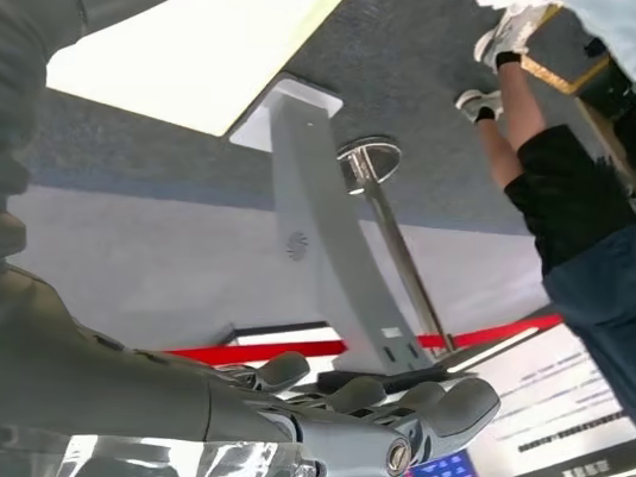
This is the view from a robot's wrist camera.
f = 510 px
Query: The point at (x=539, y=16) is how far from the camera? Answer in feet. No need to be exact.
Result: around 5 feet
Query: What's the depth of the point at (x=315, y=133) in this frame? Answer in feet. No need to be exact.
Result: around 5 feet
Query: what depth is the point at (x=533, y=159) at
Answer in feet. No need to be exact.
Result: around 5 feet
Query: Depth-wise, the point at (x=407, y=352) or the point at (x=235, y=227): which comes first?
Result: the point at (x=407, y=352)
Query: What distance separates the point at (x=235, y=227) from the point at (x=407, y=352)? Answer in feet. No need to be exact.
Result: around 4 feet
